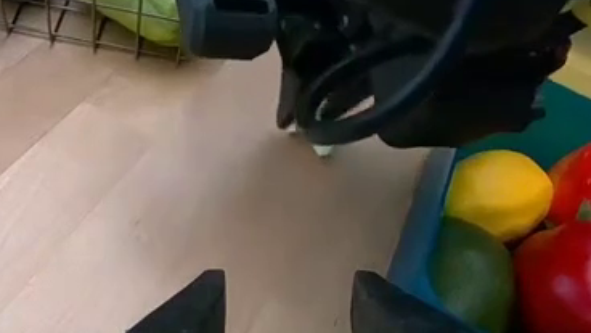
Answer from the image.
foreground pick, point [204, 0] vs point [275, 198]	Point [204, 0].
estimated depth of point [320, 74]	22.2 cm.
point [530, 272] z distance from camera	24.6 cm.
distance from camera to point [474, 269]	22.9 cm.
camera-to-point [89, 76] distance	29.3 cm.
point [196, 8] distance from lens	18.7 cm.
